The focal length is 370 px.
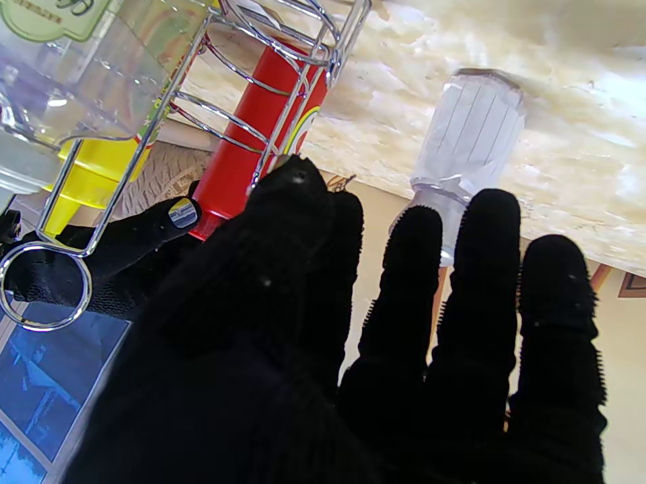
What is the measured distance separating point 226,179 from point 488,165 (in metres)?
0.14

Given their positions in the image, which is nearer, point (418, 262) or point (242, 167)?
point (418, 262)

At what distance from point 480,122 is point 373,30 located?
0.07 meters

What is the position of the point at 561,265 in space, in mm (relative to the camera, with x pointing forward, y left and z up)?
(102, -70, -7)

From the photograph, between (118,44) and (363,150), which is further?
(363,150)

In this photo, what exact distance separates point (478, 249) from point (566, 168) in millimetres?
154

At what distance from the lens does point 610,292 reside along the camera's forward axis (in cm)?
36.7

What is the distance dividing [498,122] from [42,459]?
70.4 cm

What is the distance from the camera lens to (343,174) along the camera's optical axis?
47.2cm

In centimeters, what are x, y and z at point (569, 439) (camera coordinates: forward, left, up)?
(8.4, -6.0, -4.8)

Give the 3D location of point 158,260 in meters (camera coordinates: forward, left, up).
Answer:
(0.242, 0.103, -0.012)

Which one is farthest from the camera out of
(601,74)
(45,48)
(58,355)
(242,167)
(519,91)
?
(58,355)

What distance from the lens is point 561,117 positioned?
6.82 inches

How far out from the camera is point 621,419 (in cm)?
33.0

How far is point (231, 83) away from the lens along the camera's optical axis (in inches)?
13.69

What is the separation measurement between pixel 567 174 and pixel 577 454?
19.1 centimetres

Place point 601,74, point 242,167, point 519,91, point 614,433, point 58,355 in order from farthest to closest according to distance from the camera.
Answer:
point 58,355 > point 614,433 > point 242,167 > point 519,91 > point 601,74

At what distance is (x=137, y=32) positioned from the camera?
0.13m

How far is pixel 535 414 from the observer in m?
0.09

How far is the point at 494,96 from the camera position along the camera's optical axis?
6.46 inches

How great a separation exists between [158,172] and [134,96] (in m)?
0.54

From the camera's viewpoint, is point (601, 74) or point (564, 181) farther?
point (564, 181)

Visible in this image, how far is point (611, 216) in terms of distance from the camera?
0.24 m
